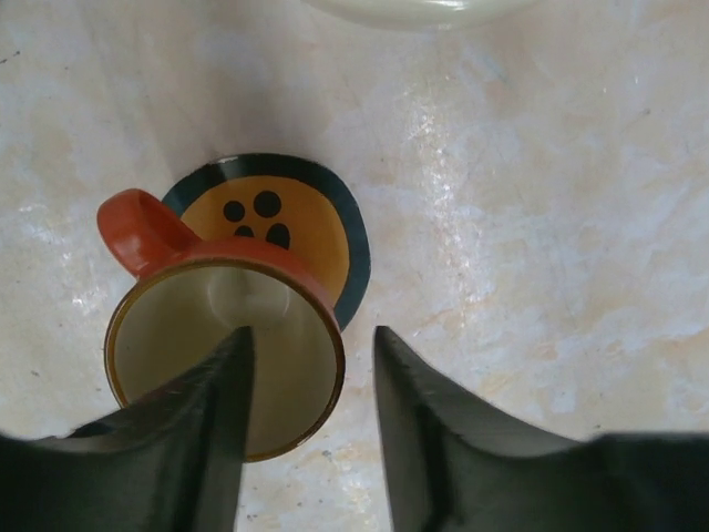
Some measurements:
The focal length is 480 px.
Sliding the small brown cup at pixel x=295, y=360 over to the round coaster at pixel x=345, y=237 would move it in the image in this vertical direction: up.
Increasing the gripper's distance from the round coaster at pixel x=345, y=237 requires a lateral move to the left.
